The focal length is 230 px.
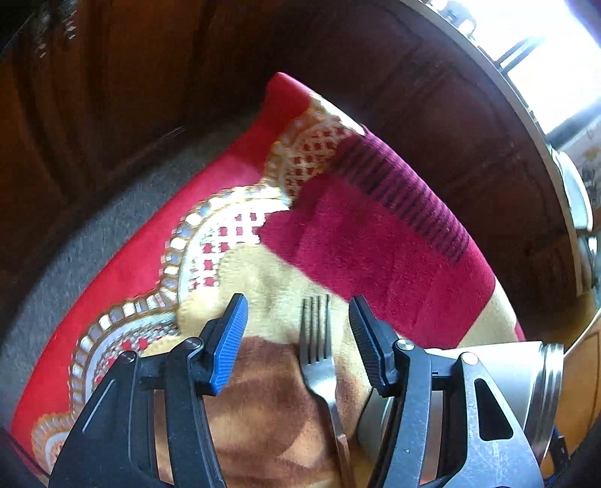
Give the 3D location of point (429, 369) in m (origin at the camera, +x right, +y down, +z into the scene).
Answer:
(0.044, 0.042, 0.060)

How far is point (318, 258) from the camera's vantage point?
154 millimetres

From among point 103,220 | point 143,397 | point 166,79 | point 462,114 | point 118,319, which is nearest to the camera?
point 143,397

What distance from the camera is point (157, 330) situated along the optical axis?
102 mm

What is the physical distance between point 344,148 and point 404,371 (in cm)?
14.9

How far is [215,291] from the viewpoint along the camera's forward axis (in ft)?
0.407

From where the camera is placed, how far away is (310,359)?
0.410ft

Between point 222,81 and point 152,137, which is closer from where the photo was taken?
point 152,137

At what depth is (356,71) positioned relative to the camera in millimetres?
615

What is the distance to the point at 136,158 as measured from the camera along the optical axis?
0.487 meters

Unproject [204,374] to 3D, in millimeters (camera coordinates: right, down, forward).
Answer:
(-32, 44, 66)

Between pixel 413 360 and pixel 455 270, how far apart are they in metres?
0.138

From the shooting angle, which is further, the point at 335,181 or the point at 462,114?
the point at 462,114

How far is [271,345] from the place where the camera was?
12.4 cm

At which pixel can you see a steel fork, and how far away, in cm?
[317,360], 12.6 cm

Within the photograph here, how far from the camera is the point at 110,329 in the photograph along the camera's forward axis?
3.52 inches

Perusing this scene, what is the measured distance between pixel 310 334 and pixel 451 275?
13.0 cm

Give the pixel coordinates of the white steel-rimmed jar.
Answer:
(516, 377)

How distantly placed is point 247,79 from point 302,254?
0.765 metres
